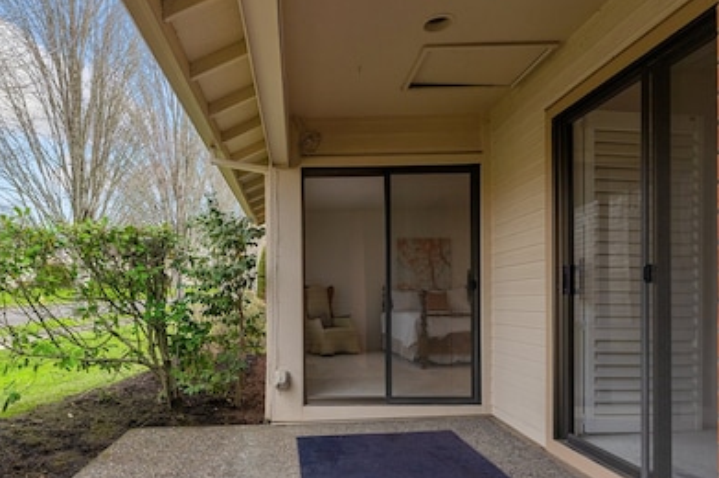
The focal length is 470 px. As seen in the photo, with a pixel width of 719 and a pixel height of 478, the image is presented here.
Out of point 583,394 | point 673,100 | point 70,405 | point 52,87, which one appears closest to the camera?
point 673,100

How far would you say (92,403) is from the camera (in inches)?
159

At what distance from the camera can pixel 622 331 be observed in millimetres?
3019

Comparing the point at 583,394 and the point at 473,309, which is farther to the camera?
the point at 473,309

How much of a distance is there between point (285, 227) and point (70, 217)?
16.7 ft

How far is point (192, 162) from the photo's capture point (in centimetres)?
963

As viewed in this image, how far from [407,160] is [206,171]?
698 centimetres

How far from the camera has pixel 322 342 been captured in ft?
16.2

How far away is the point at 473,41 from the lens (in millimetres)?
3261

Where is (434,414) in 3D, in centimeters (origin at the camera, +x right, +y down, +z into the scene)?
(63, 157, 417)

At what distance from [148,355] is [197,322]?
0.61 metres

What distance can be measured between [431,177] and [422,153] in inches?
9.6

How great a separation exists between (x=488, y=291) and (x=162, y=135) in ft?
24.5

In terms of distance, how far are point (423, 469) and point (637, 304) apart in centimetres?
154

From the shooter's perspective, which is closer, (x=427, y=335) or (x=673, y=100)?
(x=673, y=100)

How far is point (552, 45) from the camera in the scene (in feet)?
11.2

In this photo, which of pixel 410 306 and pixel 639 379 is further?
pixel 410 306

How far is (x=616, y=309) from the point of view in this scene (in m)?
3.06

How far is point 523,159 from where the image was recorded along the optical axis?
13.0ft

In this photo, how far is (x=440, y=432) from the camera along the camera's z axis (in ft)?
12.2

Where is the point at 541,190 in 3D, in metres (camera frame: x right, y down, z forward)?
(1.22, -0.31, 3.66)

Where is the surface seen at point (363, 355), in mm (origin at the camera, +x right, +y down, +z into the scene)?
(3, 1220, 4798)

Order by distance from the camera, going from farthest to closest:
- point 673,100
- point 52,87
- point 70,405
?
point 52,87 → point 70,405 → point 673,100
